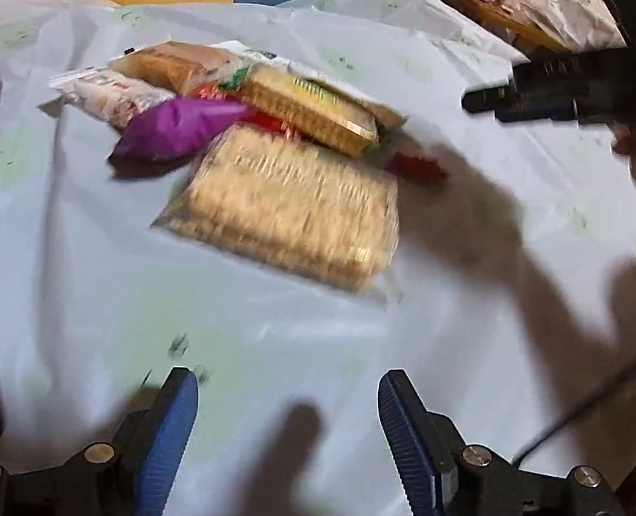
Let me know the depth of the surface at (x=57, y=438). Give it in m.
0.112 metres.
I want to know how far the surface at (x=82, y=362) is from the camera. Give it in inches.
5.2 inches.
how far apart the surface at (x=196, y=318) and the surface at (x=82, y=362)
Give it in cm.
5.1 centimetres.
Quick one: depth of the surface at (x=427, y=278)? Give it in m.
0.212 metres.
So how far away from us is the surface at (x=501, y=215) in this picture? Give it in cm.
27.5 centimetres.
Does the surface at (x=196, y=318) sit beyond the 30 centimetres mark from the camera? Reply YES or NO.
NO.
